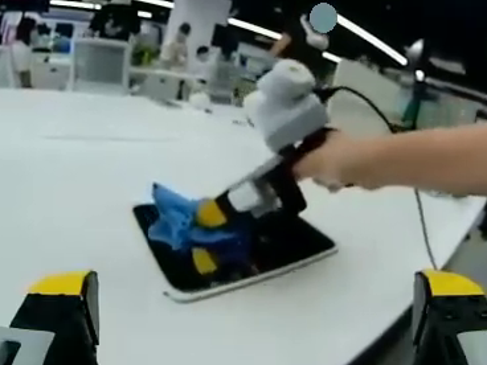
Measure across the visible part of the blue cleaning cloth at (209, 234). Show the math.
Real size: about 10.8 cm
Edges: (159, 214), (246, 249)
Size in the image = sqrt((246 - 159)^2 + (249 - 214)^2) = 94 px
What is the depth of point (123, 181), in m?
0.401
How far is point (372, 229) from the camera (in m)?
0.429
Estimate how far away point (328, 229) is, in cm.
40.7
